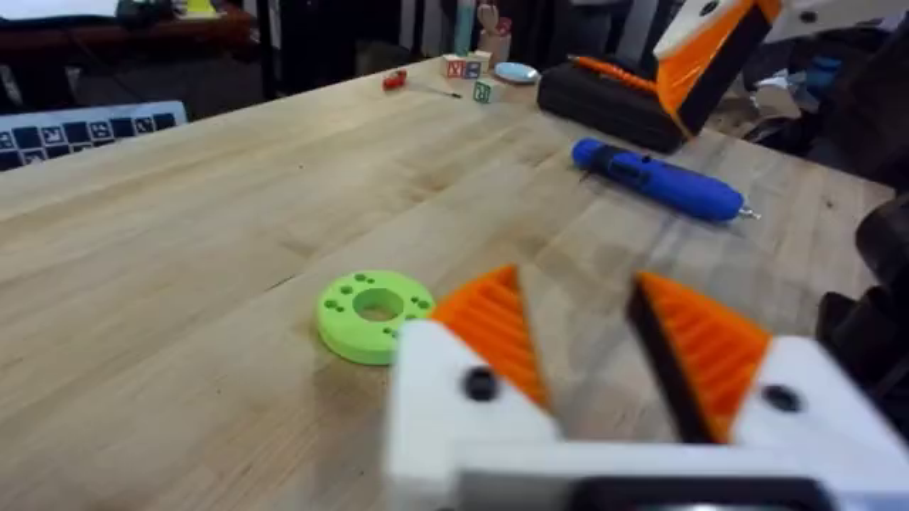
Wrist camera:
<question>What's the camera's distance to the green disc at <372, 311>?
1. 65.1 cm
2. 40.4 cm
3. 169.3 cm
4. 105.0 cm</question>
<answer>2</answer>
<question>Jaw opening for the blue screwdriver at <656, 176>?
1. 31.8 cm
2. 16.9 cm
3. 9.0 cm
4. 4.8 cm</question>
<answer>4</answer>
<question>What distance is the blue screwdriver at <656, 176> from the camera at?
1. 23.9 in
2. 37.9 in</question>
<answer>1</answer>
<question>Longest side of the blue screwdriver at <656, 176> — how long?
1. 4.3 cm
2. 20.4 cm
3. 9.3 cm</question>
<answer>2</answer>
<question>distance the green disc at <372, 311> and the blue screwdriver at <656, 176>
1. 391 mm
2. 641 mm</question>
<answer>1</answer>
